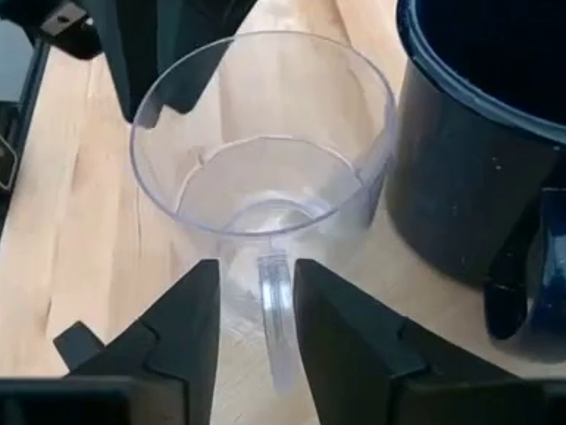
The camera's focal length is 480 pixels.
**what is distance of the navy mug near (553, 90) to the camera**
8.0 inches

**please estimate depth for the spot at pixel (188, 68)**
5.8 inches

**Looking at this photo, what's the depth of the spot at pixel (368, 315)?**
3.1 inches

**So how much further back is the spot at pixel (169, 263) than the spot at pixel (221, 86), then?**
7.9 inches

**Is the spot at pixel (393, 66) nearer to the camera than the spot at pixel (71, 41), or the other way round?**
the spot at pixel (71, 41)

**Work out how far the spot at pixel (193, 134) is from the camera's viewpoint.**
6.2 inches

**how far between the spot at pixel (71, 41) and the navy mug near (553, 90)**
8.8 inches

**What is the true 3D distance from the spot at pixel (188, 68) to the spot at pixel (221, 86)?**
0.5 inches

